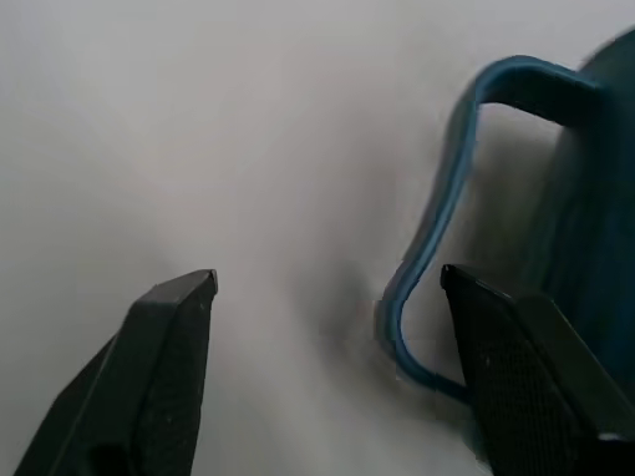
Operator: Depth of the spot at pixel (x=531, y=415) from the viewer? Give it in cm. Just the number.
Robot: 6.7
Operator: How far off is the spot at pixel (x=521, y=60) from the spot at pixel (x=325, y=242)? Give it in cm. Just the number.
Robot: 6.6
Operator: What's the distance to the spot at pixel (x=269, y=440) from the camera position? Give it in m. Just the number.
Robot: 0.122
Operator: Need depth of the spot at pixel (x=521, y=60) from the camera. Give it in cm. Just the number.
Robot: 10.7
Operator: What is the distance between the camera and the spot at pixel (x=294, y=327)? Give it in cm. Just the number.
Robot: 13.1
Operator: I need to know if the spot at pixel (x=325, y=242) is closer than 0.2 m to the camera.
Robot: yes
